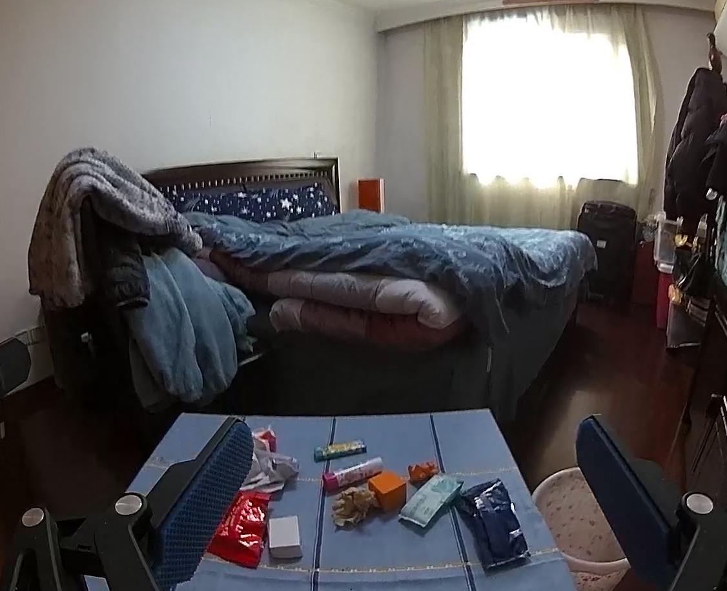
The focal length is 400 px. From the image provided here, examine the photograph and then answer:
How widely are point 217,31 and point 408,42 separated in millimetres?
1971

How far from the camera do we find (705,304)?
134.9 centimetres

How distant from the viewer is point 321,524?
0.433 metres

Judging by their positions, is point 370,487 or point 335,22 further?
point 335,22

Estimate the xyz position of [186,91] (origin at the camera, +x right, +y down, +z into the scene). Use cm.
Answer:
(-122.6, -136.0, 222.2)

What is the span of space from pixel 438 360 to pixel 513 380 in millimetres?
453

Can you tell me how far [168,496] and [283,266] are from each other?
1069 mm

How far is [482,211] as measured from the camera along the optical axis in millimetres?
3360

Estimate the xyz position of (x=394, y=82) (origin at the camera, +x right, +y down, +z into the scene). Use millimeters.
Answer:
(261, -2143, 3576)

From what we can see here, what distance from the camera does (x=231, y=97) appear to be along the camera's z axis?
2.501 m

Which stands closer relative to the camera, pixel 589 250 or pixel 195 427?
pixel 195 427

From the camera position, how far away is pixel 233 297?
1055 mm

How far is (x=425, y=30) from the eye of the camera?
322.1 centimetres

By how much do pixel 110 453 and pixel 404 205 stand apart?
130.12 inches

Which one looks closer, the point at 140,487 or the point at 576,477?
the point at 140,487

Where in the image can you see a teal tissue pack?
(430, 500)

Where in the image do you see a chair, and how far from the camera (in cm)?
[115, 263], 77.9 cm

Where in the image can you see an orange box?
(388,489)

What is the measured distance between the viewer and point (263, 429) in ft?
1.985

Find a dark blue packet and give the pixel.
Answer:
[493, 525]

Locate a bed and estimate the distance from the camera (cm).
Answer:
(393, 263), 88.9 cm

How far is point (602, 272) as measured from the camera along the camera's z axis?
2507 mm

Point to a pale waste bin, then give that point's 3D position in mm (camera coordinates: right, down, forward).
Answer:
[580, 522], at (403, 437, 580)
